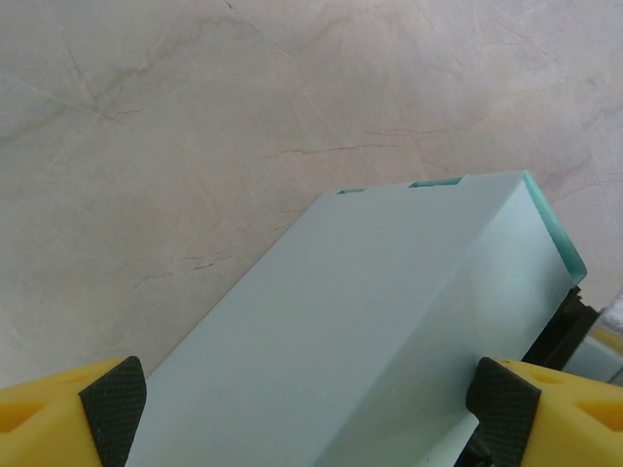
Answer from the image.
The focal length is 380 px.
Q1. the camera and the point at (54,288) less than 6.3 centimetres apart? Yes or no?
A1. no

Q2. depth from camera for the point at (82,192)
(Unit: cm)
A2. 13.9 centimetres

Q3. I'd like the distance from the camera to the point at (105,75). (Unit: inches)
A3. 5.5 inches

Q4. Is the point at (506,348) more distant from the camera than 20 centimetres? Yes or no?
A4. no

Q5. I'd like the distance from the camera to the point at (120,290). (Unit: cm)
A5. 14.5 centimetres

